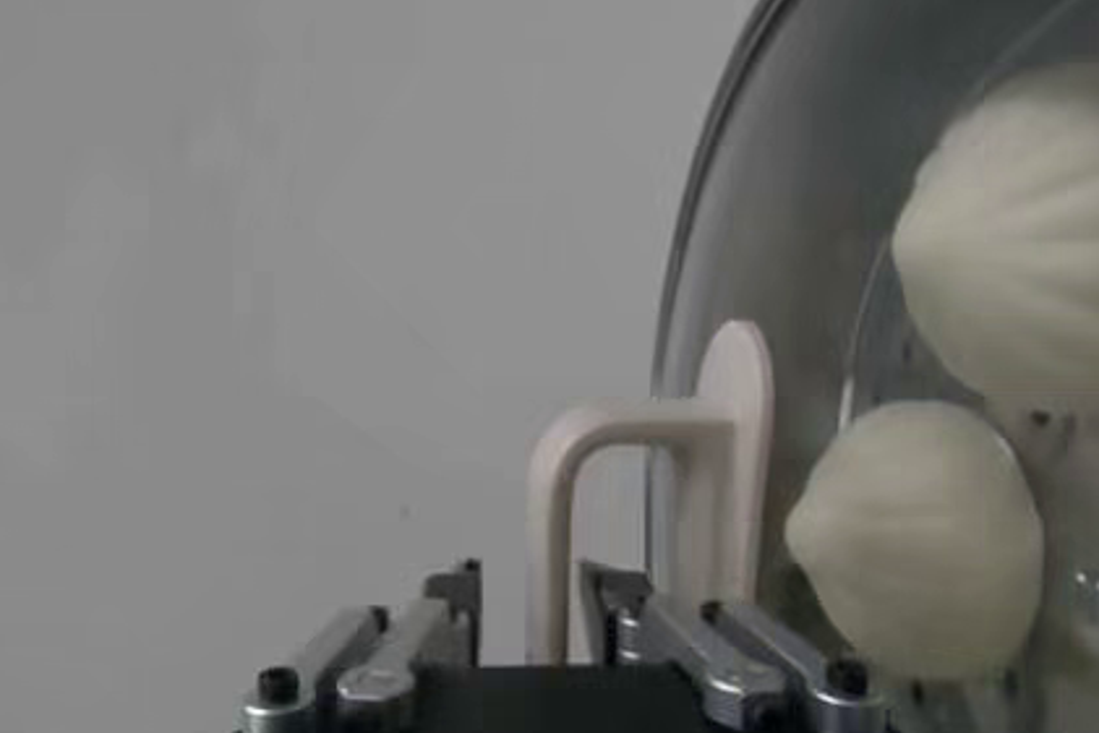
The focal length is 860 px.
The estimated depth of the steamed baozi @ (x=914, y=520) from the camera is 0.226 m.
Side to side, the width of the steamed baozi @ (x=914, y=520) is about 0.064 m.
